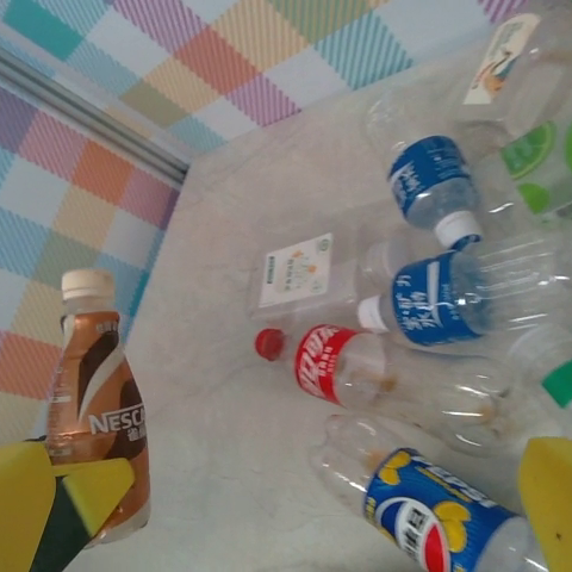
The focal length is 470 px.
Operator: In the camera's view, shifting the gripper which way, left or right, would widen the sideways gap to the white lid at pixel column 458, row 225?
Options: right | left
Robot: left
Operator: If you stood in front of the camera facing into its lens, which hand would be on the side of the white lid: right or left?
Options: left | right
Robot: left
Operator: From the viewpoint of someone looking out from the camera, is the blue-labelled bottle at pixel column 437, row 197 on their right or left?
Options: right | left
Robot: right
